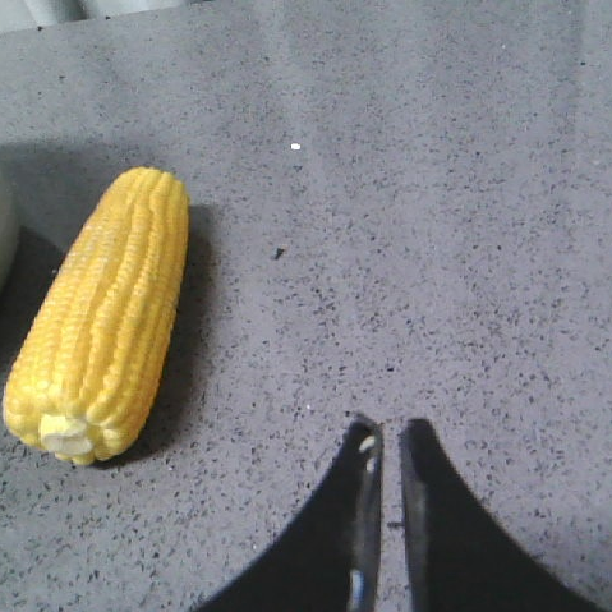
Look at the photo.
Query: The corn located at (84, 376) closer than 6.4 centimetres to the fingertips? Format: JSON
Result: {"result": false}
